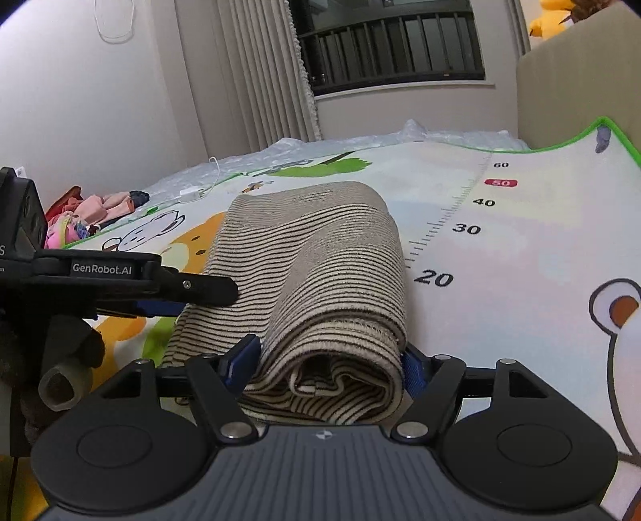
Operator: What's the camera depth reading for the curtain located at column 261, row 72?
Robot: about 74in
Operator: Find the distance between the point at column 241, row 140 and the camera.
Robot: about 88in
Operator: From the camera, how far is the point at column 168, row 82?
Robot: about 60in
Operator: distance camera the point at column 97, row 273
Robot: about 5in
